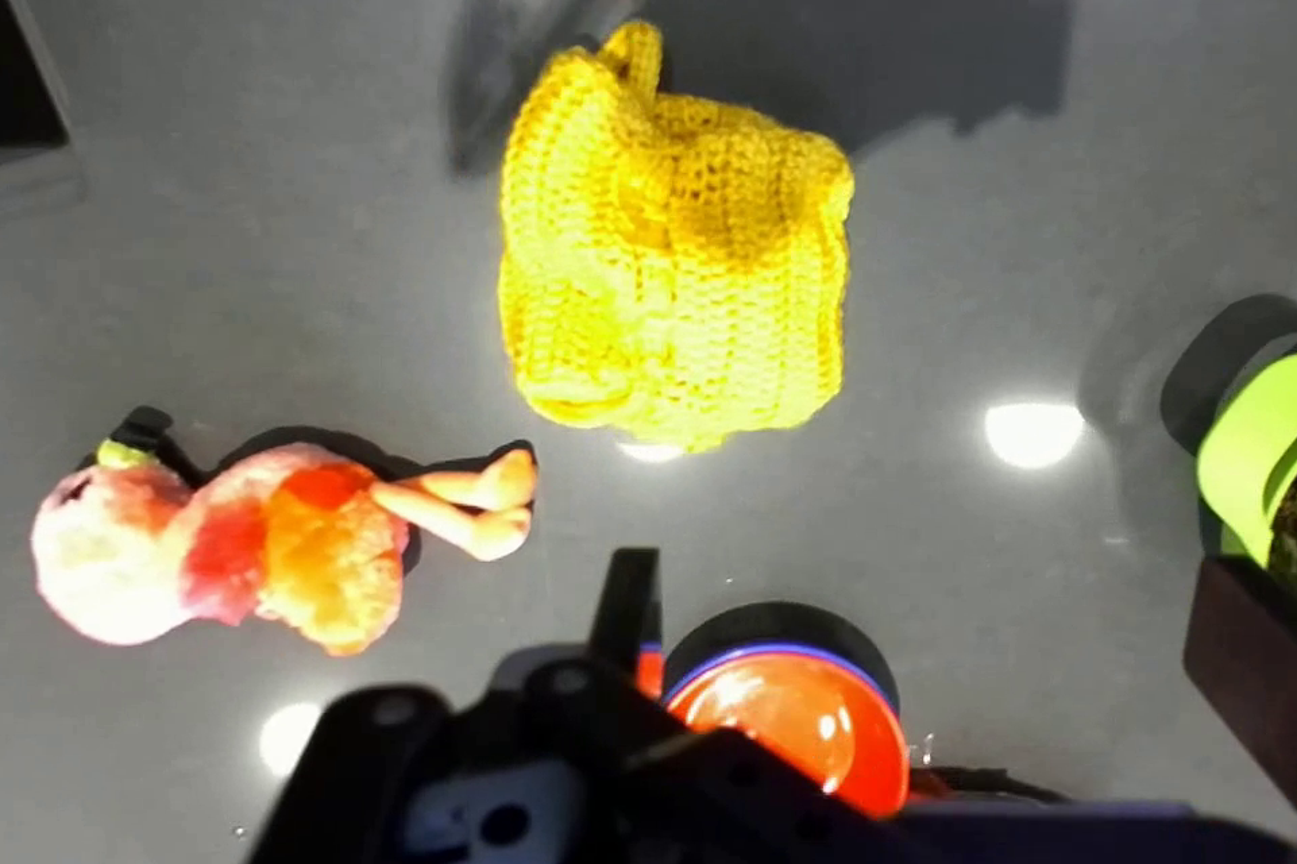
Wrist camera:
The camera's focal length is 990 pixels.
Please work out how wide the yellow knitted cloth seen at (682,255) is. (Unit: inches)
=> About 6 in
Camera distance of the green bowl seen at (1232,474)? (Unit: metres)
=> About 0.44 m
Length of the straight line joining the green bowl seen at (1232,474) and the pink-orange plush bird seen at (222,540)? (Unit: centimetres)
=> About 45 cm
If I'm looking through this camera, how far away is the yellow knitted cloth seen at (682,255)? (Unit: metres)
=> About 0.43 m
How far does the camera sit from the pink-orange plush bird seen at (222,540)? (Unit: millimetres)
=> About 442 mm
